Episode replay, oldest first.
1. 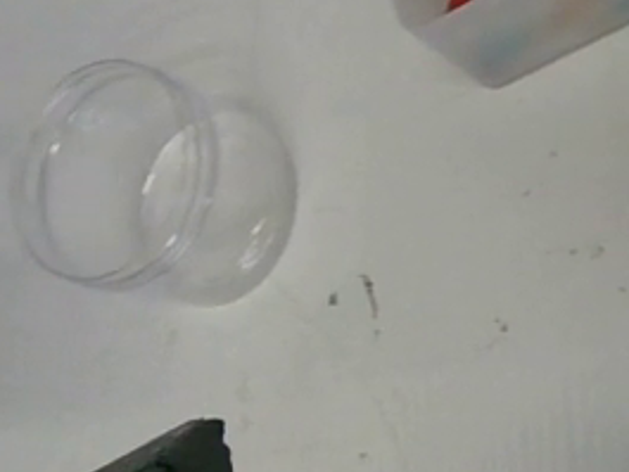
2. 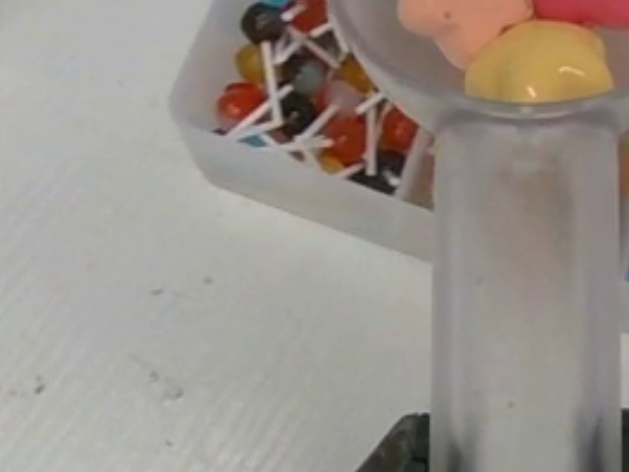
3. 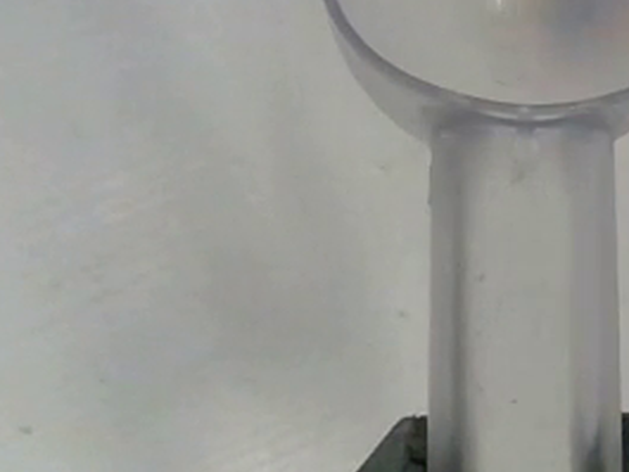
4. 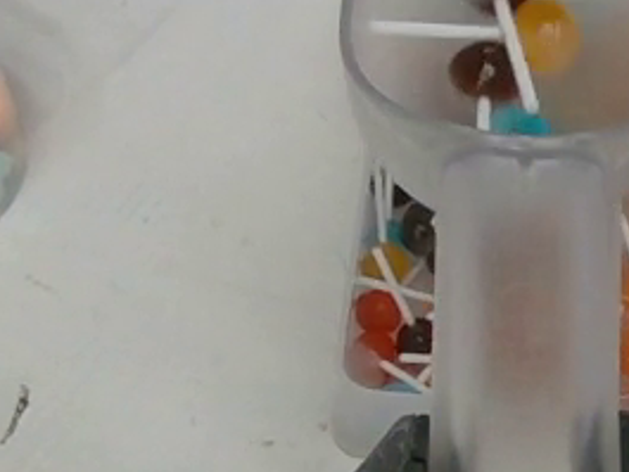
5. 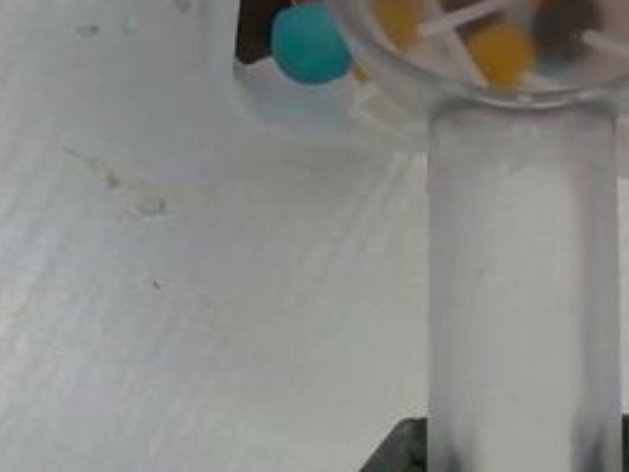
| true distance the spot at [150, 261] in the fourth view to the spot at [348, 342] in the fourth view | 6.6 cm |
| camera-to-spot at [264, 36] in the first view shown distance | 44.0 cm |
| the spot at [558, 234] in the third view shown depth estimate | 12.6 cm |
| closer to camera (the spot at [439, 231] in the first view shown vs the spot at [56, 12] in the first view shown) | the spot at [439, 231] in the first view shown |
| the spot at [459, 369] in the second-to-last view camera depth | 13.5 cm |
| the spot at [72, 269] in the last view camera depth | 20.9 cm |
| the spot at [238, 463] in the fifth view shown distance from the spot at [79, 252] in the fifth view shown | 5.7 cm |
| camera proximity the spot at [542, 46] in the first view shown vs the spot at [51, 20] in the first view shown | the spot at [542, 46] in the first view shown |
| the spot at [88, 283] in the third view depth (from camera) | 36.4 cm |
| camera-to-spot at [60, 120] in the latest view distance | 20.0 cm |
